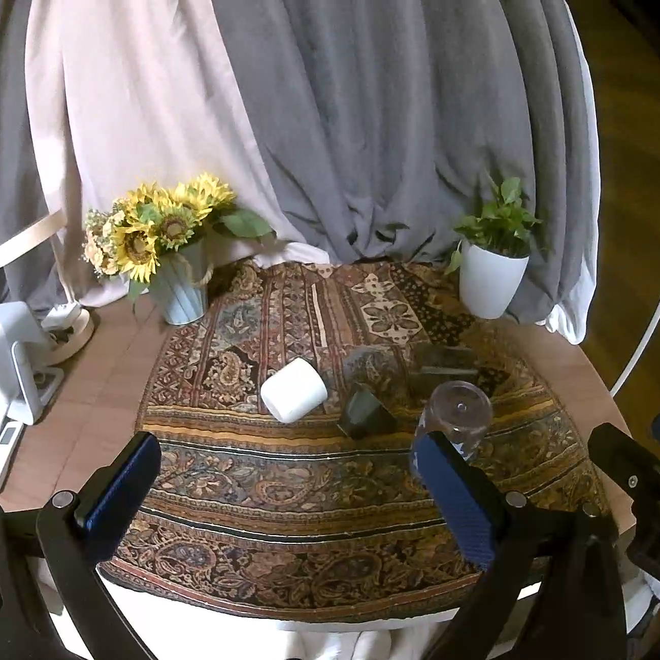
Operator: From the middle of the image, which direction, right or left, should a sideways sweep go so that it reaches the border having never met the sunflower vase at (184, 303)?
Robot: right
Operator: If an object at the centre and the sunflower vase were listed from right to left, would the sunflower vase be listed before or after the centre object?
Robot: after
